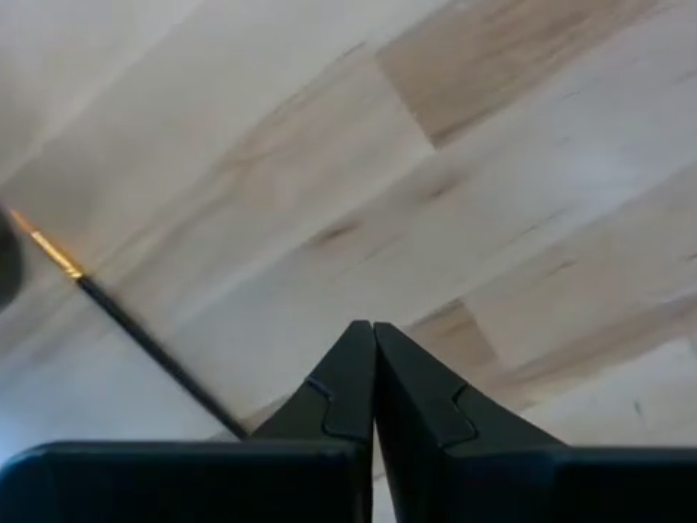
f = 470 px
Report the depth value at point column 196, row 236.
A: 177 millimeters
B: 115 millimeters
A: 177 millimeters
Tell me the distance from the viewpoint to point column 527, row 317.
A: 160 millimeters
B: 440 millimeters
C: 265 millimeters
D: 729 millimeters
A: 160 millimeters
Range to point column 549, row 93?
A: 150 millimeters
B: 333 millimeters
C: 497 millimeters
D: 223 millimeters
A: 150 millimeters
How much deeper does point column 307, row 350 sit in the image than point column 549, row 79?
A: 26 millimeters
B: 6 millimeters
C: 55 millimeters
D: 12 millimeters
A: 26 millimeters
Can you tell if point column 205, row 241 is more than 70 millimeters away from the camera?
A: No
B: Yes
B: Yes
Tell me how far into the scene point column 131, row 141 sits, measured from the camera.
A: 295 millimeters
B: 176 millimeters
B: 176 millimeters
